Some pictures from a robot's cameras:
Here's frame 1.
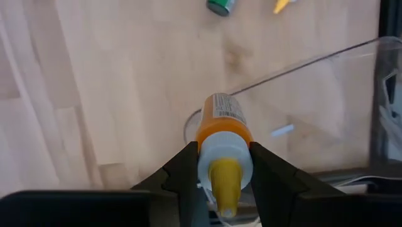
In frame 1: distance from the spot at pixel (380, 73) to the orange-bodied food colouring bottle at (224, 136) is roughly 355 mm
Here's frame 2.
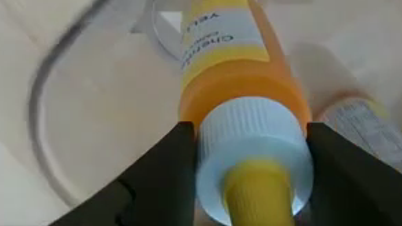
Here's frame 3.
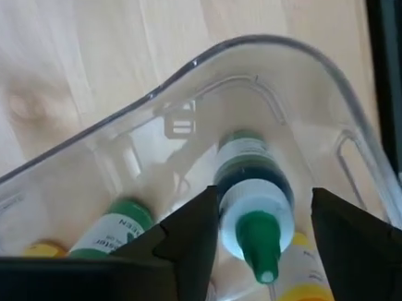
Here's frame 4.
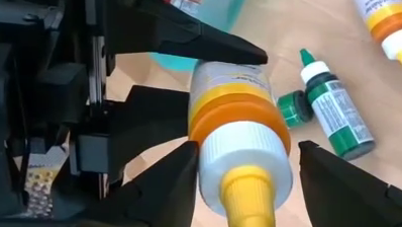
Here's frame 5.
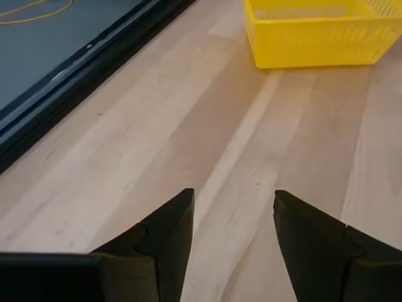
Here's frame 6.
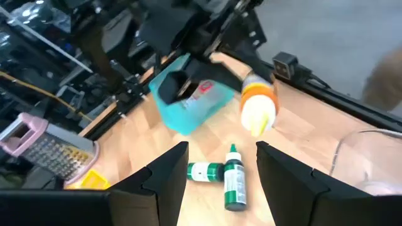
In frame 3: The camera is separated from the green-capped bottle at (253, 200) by 97 mm.
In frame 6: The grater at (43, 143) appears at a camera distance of 606 mm.
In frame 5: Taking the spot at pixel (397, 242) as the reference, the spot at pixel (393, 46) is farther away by 132 mm.
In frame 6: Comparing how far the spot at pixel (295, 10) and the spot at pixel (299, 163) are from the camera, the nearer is the spot at pixel (299, 163).
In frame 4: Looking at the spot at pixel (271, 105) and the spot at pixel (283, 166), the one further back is the spot at pixel (271, 105).
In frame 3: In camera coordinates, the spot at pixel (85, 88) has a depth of 198 mm.
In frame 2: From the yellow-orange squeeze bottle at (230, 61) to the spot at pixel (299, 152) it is 32 mm.
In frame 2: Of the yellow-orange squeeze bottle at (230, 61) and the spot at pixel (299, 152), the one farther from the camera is the yellow-orange squeeze bottle at (230, 61).
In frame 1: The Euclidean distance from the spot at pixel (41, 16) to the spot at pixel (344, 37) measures 452 mm.
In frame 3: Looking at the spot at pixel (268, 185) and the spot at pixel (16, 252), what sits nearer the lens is the spot at pixel (268, 185).
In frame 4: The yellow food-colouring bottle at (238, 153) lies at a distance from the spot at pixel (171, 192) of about 28 mm.
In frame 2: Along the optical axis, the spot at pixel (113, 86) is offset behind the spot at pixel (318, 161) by 119 mm.
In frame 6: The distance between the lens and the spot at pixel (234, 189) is 326 mm.
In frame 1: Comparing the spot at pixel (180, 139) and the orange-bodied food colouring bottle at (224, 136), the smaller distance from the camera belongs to the orange-bodied food colouring bottle at (224, 136).
